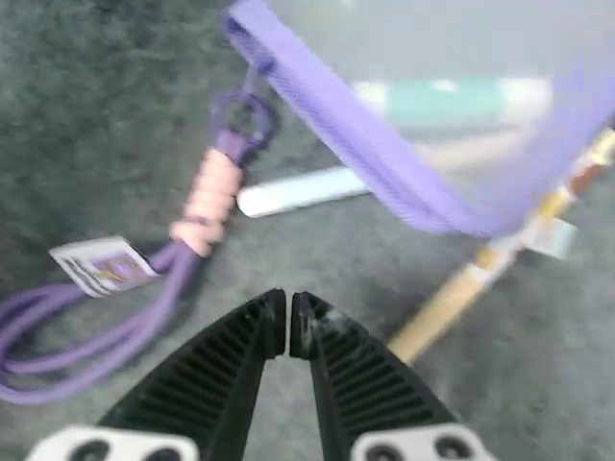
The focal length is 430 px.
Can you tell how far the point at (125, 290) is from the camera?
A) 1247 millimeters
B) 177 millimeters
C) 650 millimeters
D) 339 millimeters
B)
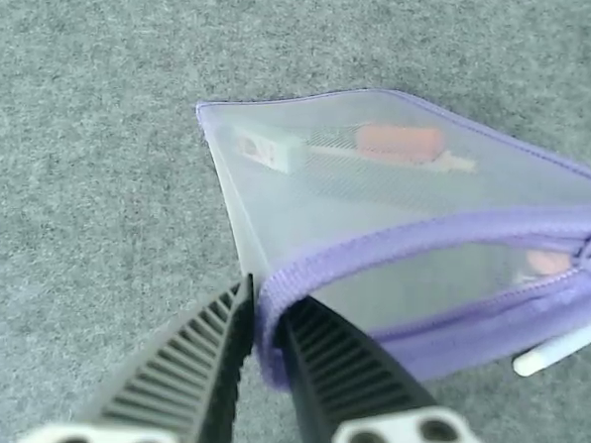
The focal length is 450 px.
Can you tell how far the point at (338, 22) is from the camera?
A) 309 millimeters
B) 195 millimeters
A)
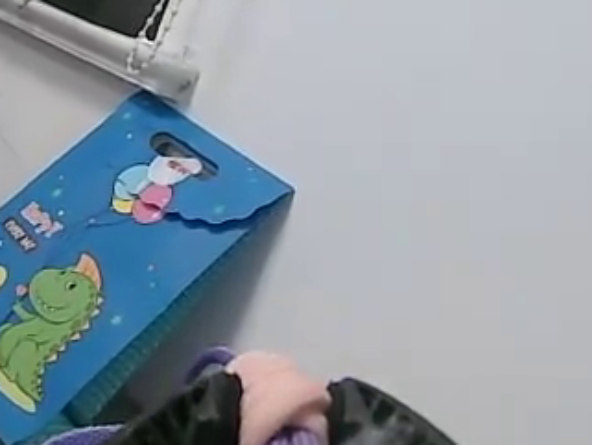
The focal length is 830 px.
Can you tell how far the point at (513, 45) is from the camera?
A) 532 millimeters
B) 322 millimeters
A)
